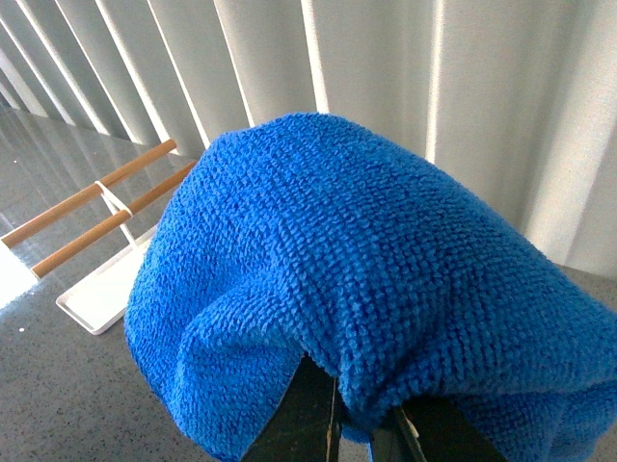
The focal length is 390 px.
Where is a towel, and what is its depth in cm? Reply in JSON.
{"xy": [366, 279], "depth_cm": 6.9}
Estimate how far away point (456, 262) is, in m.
0.072
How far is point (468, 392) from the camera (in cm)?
6.8
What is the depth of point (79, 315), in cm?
51.0
